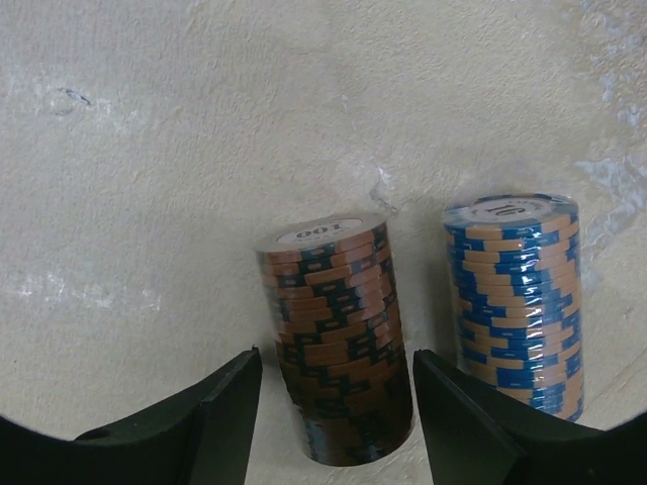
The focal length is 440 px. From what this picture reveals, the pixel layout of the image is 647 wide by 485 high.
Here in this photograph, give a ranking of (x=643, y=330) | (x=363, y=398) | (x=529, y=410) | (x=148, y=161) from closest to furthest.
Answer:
1. (x=529, y=410)
2. (x=363, y=398)
3. (x=148, y=161)
4. (x=643, y=330)

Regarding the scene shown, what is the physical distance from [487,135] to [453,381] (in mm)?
87

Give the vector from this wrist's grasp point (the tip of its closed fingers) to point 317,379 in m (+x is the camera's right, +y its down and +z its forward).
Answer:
(-0.006, 0.000, -0.026)

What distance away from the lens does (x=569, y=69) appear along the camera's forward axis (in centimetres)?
14.4

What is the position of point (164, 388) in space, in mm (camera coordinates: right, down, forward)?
(-57, 53, 159)

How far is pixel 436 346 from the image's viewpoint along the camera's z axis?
16.4 centimetres

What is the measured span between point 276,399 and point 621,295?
13.9cm

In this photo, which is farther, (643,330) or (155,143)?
(643,330)

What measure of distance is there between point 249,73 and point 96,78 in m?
0.046

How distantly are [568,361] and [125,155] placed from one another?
0.489 feet

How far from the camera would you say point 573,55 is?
14.3cm

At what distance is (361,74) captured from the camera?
0.140 metres

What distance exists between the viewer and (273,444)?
168mm

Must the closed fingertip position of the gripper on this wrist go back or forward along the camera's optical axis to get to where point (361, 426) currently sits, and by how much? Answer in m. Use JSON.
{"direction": "back", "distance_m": 0.024}

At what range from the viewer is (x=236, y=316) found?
155 mm

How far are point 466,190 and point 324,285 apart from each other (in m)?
0.069

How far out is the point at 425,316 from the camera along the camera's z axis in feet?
0.526

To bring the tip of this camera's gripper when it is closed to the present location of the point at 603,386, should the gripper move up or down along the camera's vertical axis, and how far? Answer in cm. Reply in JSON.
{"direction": "down", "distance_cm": 2.2}

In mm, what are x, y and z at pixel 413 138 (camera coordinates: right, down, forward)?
(30, -35, 146)

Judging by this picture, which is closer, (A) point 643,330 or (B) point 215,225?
(B) point 215,225

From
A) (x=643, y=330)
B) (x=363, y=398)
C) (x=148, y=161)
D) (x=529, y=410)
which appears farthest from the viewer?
(x=643, y=330)

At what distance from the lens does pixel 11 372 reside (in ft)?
0.504

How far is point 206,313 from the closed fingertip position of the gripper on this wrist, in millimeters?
48

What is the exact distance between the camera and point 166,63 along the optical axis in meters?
0.136

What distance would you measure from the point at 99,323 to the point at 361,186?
0.330 ft

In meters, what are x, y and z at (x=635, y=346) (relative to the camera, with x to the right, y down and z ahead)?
(0.127, 0.042, 0.170)

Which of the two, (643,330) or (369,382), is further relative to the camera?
(643,330)
